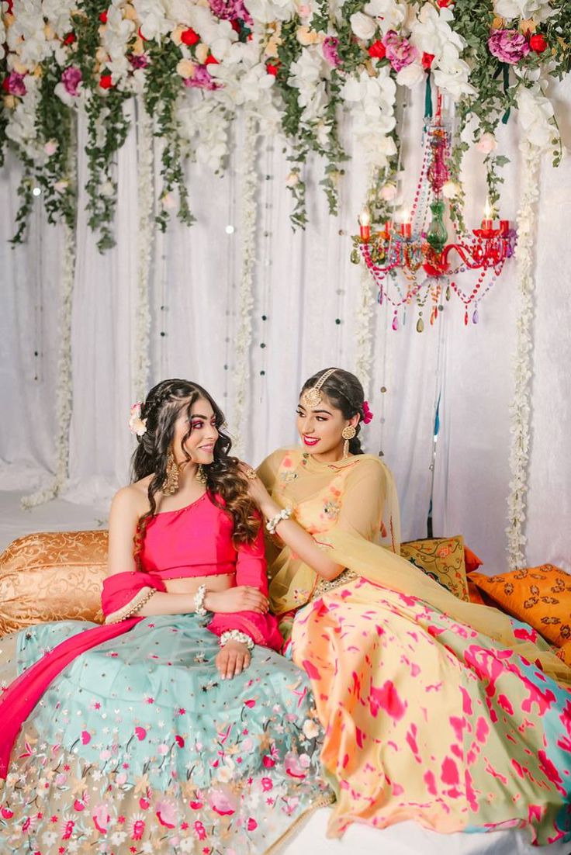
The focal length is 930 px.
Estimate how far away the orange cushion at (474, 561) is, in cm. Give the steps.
Edge pixels: (467, 546), (467, 573)
Actual size ≈ 12.0 cm
Size in the image = 573 - 546 = 27 px
Depth = focal length × actual size / size in the image = 930 × 12.0 / 27 = 413.3 cm
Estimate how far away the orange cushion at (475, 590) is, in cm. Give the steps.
Edge pixels: (467, 576), (480, 604)
Actual size ≈ 13.1 cm
Size in the image = √((480 - 467)² + (604 - 576)²) = 31 px
Depth = focal length × actual size / size in the image = 930 × 13.1 / 31 = 393.0 cm
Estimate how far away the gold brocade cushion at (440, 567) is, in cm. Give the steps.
Edge pixels: (401, 554), (464, 554)
Actual size ≈ 26.1 cm
Size in the image = 464 - 401 = 63 px
Depth = focal length × actual size / size in the image = 930 × 26.1 / 63 = 385.3 cm
